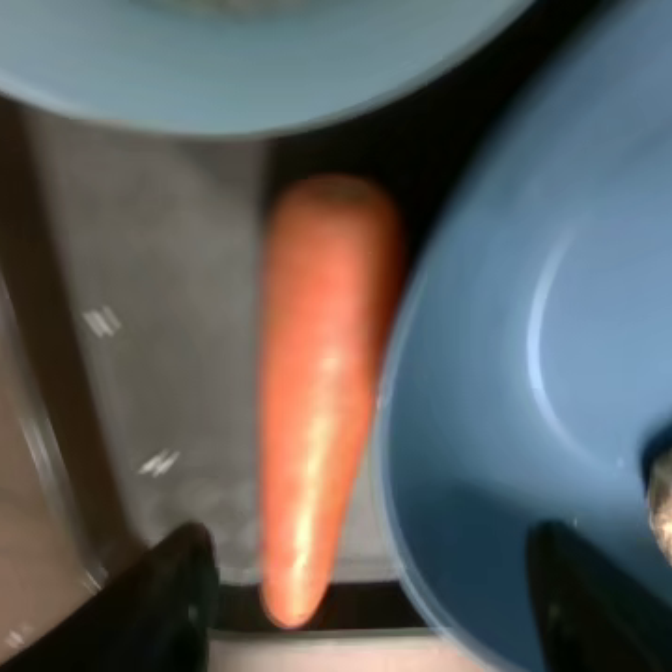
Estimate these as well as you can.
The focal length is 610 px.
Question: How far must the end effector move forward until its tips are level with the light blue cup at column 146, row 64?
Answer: 2.5 cm

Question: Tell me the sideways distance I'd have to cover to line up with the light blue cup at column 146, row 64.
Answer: left by 3.2 cm

